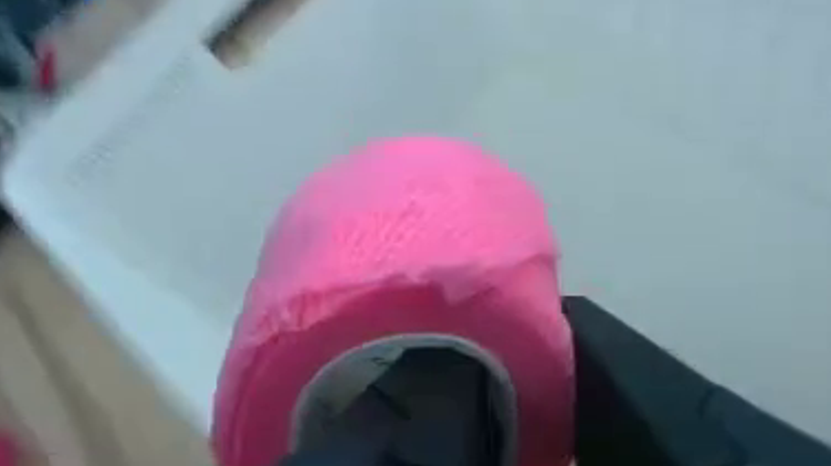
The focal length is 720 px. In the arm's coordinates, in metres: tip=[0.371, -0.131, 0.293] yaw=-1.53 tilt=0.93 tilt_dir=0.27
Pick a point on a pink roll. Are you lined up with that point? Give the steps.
Pink roll: at (412, 246)
Where the gripper would land if lowered vertically: (541, 339)
Gap right in the picture ≈ -0.008 m
Gap up in the picture ≈ -0.001 m
Picture right, in the arm's axes = (cos(yaw), sin(yaw)) = (cos(-1.53), sin(-1.53)) = (0.041, -0.999)
Picture up, in the arm's axes = (-sin(yaw), cos(yaw)) = (0.999, 0.041)
Move = gap right × picture right + gap up × picture up = -0.008 × (0.041, -0.999) + (-0.001) × (0.999, 0.041) = (-0.001, 0.008) m
Target = tip + move = (0.371, -0.131) + (-0.001, 0.008) = (0.370, -0.123) m
Length of the move = √((-0.001)² + 0.008²) = 0.008 m
Lined up (within 0.02 m)? 0.008 < 0.02, so yes
